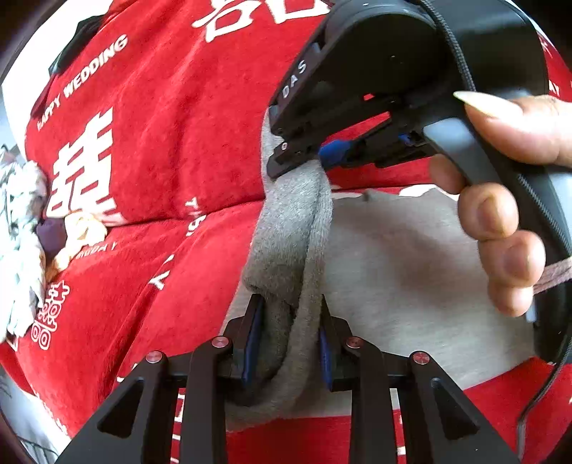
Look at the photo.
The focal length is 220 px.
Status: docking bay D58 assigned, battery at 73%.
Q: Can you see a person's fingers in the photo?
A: Yes, on the right side.
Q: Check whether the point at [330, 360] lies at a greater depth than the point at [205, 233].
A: No.
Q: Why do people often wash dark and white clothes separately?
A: They do it so that dye from the dark clothes doesn't stain the white ones.
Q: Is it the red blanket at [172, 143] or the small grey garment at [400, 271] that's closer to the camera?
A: The small grey garment.
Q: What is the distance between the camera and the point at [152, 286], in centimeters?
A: 29.2 centimeters.
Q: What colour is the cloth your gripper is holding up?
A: The cloth is grey.
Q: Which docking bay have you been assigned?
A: Docking bay D58.
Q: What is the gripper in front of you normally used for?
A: It is used for grasping and lifting objects.
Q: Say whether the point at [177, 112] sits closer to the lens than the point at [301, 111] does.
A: No.
